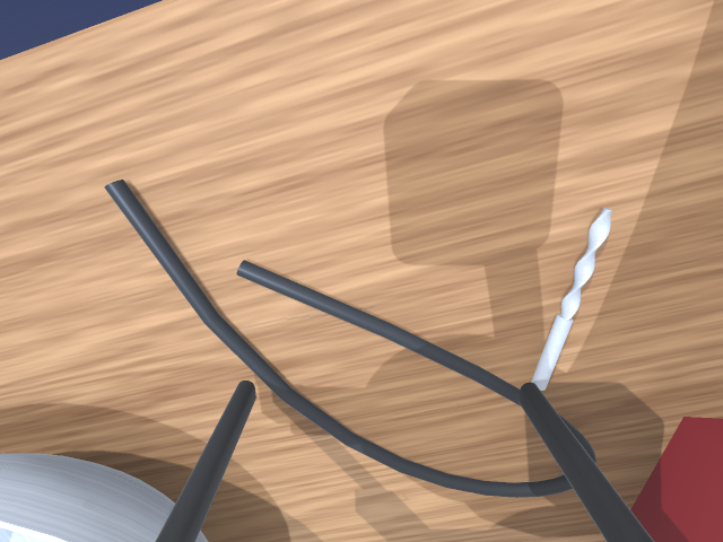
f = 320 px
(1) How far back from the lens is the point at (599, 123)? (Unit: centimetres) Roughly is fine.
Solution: The depth is 8 cm.
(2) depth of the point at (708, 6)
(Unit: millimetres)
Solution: 75 mm from the camera.
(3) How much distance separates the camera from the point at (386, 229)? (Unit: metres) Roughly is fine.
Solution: Looks like 0.10 m.
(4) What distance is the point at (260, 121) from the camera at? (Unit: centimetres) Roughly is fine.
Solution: Estimated at 9 cm.
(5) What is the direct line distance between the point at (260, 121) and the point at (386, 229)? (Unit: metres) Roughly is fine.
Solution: I'd say 0.05 m.
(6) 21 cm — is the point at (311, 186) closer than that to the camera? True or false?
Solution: True
